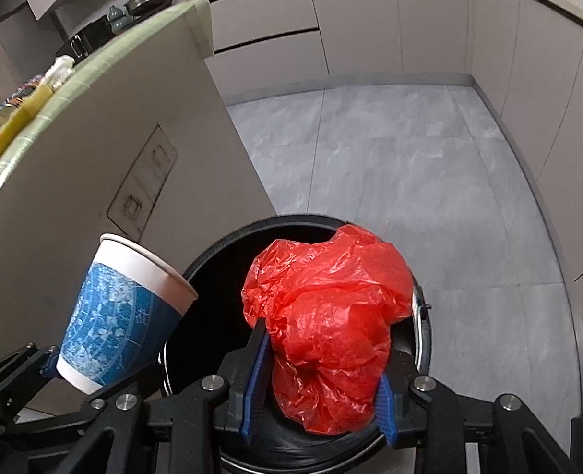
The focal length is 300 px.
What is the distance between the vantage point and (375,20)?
1191mm

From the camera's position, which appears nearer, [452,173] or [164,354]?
[164,354]

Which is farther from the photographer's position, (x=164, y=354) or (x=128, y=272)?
(x=164, y=354)

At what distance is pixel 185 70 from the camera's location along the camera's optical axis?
0.471 m

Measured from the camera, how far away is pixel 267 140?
4.883 feet

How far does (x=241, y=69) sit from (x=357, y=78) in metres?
0.700

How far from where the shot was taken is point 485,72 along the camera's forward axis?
3.598ft

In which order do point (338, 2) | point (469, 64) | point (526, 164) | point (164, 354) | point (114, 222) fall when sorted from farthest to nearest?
1. point (469, 64)
2. point (338, 2)
3. point (526, 164)
4. point (114, 222)
5. point (164, 354)

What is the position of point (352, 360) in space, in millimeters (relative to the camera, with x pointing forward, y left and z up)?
(81, -18, -37)

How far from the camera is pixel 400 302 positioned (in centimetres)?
9.2

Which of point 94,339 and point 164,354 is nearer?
point 94,339

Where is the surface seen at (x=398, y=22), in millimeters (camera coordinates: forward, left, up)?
(1170, -526, 1138)

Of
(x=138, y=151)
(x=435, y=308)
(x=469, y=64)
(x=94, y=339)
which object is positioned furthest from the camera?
(x=469, y=64)

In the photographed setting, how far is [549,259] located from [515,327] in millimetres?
318

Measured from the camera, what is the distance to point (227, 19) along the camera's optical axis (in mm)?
1282

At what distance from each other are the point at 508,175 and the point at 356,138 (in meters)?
0.727

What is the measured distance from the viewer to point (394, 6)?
109.3 cm

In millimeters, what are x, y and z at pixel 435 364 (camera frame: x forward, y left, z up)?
(719, -412, -368)

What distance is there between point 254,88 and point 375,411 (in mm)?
1918

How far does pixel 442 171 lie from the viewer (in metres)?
1.089

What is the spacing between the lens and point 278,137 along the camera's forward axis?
58.22 inches

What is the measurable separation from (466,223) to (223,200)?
83.9 centimetres

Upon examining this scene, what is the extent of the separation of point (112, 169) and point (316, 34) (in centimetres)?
146.2
